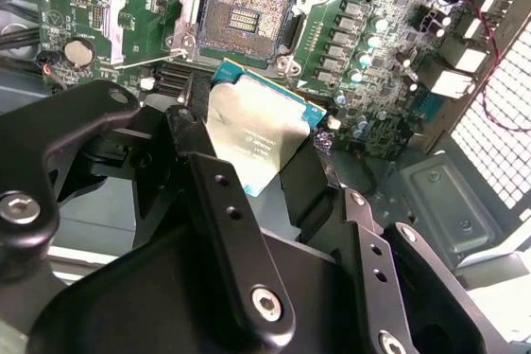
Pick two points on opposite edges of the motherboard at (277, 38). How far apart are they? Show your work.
Physical size ≈ 31.3 cm
Edges: (41, 38), (486, 38)
Size in pixels = 486 - 41 = 445 px
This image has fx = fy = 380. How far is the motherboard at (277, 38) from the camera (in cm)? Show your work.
Depth = focal length * physical size / size in pixels = 380 * 31.3 / 445 = 26.7 cm
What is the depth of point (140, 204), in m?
0.107
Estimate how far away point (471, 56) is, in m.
0.245
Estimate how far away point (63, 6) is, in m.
0.261
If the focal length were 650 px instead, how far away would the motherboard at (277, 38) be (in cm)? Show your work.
Depth = focal length * physical size / size in pixels = 650 * 31.3 / 445 = 45.7 cm
